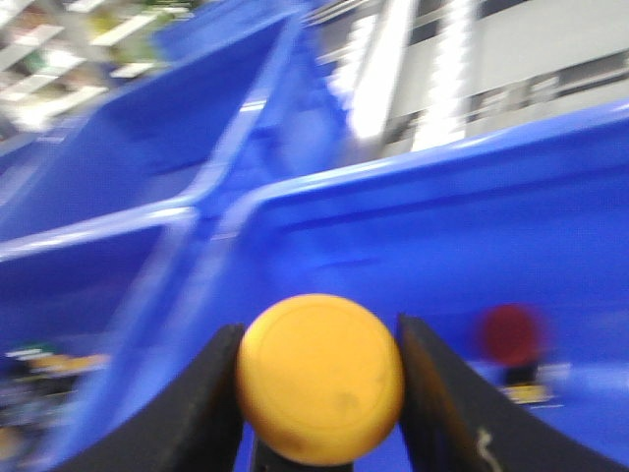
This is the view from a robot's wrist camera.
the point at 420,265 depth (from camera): 35.4 cm
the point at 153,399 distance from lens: 8.2 cm
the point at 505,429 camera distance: 7.0 cm
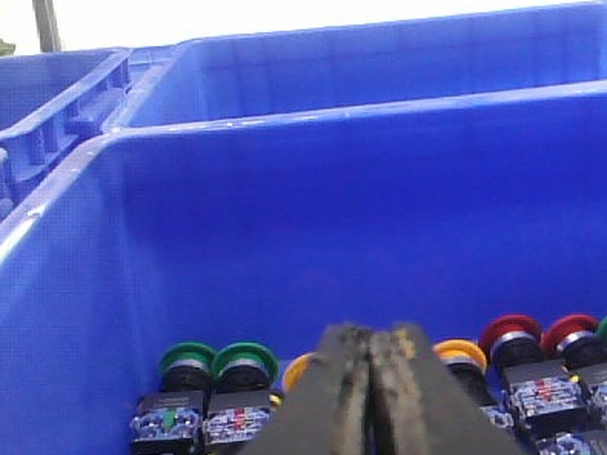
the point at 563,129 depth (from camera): 42.1 cm
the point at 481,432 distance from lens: 8.0 cm
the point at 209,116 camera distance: 73.5 cm
